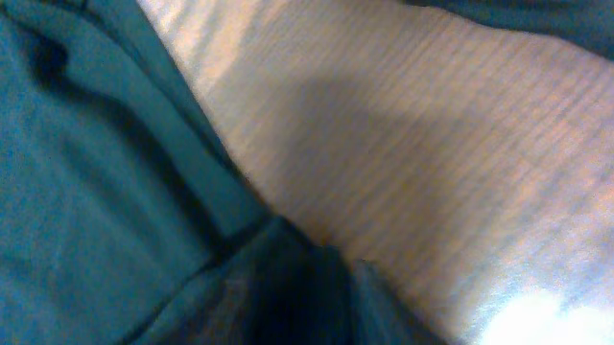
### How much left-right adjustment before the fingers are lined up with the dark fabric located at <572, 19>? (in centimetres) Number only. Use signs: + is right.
7.6

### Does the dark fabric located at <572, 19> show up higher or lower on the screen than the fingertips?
higher

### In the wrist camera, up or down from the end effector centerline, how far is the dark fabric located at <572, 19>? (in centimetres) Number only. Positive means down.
-7.4

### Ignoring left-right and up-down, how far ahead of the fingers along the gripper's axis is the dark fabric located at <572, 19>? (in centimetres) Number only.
2.7

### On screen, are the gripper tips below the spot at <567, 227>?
yes

